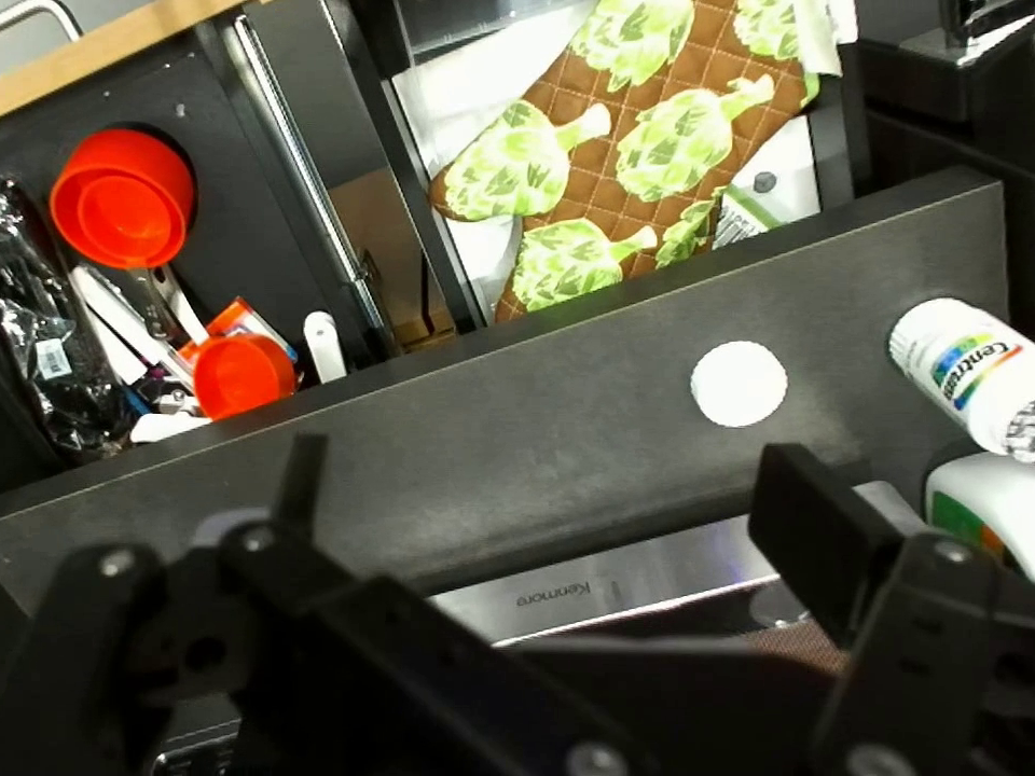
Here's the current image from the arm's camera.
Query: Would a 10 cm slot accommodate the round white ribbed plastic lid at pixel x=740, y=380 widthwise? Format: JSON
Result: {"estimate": true}
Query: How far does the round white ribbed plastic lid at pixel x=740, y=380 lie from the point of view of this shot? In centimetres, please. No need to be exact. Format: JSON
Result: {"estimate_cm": 49}
